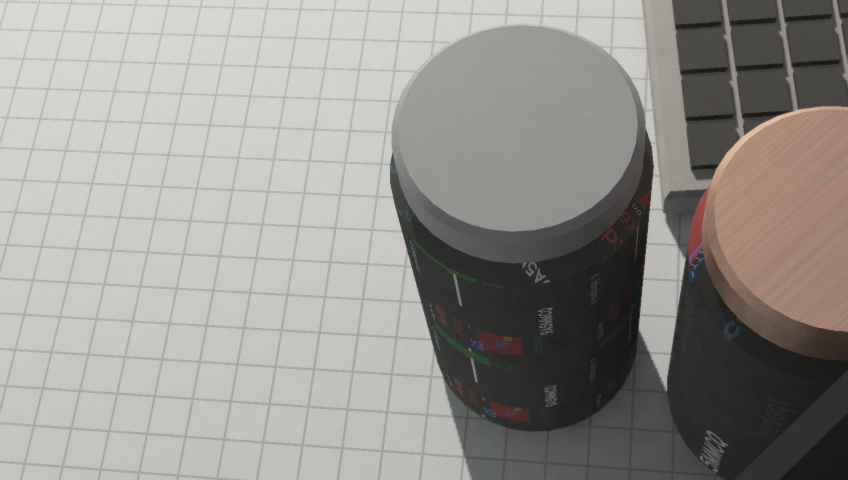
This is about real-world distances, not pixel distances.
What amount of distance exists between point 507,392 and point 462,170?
10.1 centimetres

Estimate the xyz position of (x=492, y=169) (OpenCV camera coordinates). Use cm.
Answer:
(1.6, -1.7, 31.9)

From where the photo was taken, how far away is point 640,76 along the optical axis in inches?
19.22

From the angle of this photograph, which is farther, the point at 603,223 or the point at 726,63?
the point at 726,63

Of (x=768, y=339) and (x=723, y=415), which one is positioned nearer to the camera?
(x=768, y=339)

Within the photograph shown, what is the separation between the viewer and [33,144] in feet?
1.651

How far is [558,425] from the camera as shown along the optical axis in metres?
0.424

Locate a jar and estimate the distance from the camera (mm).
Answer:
(526, 220), 312 mm

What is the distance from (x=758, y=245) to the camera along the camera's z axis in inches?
12.48

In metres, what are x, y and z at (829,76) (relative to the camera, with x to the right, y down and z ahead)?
(0.138, -0.056, 0.460)

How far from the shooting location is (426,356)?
449 mm

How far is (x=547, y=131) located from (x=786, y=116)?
60mm

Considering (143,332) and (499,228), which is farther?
(143,332)

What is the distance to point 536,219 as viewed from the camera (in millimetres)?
312

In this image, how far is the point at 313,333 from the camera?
45.7 cm

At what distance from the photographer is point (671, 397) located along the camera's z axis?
0.418 meters

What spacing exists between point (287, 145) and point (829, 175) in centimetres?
22.4

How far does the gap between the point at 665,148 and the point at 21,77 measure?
245mm
